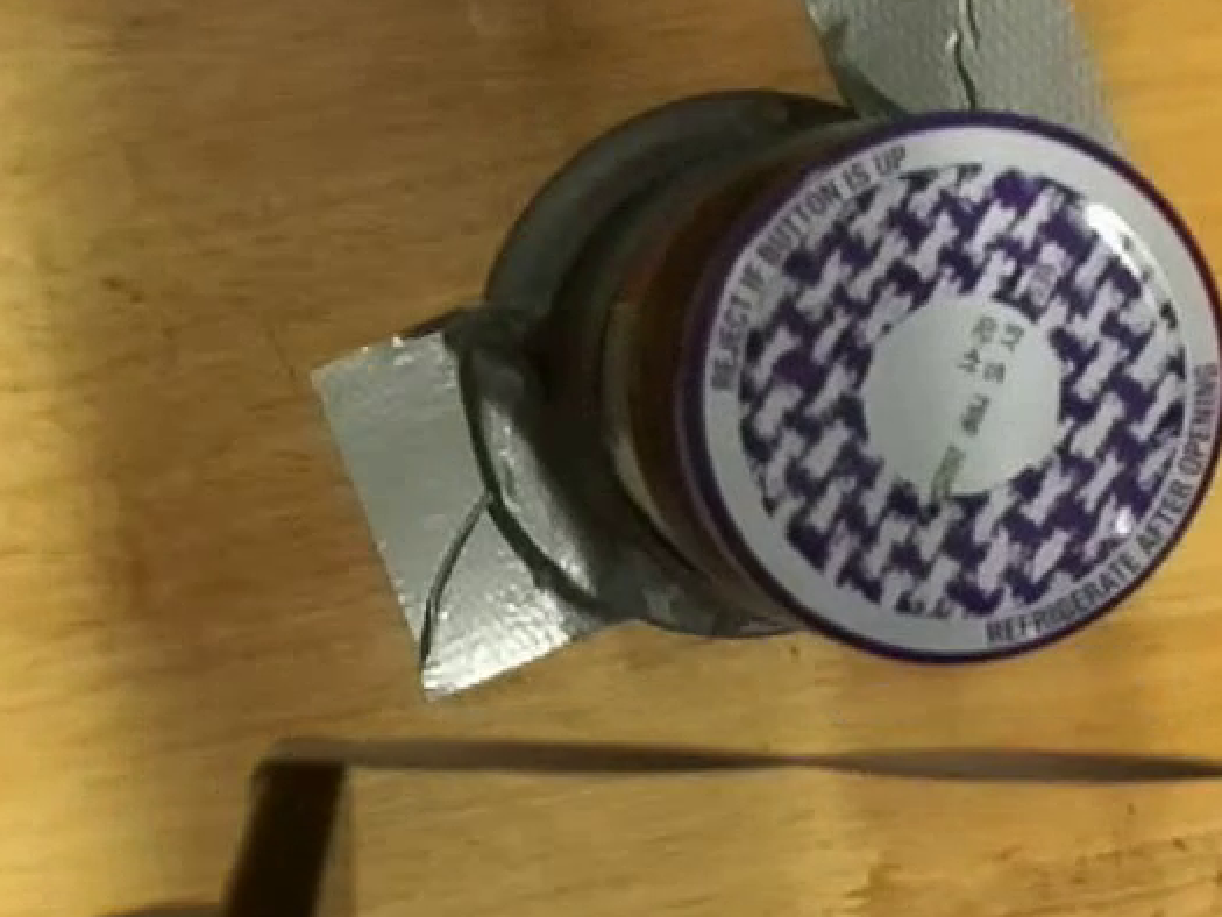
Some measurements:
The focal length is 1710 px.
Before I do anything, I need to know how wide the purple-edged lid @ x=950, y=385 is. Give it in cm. Roughly 6.6 cm.
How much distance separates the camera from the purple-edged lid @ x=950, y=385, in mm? Roughly 204 mm.
